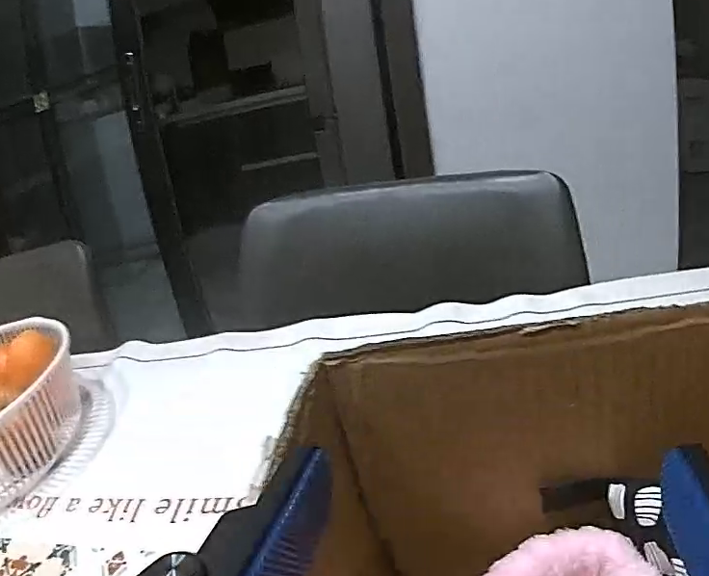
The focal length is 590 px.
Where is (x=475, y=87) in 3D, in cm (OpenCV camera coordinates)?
(25.3, -44.6, 123.9)

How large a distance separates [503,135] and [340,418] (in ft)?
3.838

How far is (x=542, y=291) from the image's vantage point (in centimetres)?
56.7

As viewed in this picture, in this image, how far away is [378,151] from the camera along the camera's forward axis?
146.1 centimetres

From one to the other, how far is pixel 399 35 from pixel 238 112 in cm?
221.0

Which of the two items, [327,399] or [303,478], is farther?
[327,399]

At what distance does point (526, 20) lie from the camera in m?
1.161

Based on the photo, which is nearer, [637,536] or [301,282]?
[637,536]

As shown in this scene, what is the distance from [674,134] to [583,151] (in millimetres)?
231

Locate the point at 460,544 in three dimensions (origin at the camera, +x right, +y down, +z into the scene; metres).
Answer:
(0.045, 0.119, 0.253)

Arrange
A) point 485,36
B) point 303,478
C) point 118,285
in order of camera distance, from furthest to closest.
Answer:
point 118,285, point 485,36, point 303,478

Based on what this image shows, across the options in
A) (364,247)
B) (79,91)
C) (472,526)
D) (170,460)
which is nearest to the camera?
(472,526)

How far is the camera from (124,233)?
1649mm

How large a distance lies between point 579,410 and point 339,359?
94mm

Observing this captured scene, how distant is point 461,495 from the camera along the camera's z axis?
0.239 metres

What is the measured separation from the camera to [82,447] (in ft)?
1.556

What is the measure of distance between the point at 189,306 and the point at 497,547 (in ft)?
5.012

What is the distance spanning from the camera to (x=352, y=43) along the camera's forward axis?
1.379 metres

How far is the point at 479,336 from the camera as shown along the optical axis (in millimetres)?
210

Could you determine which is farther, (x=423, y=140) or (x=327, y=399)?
(x=423, y=140)

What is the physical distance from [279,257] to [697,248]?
7.184 ft

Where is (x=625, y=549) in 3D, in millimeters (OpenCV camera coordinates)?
(102, 104, 198)

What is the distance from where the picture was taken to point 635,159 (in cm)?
124.8
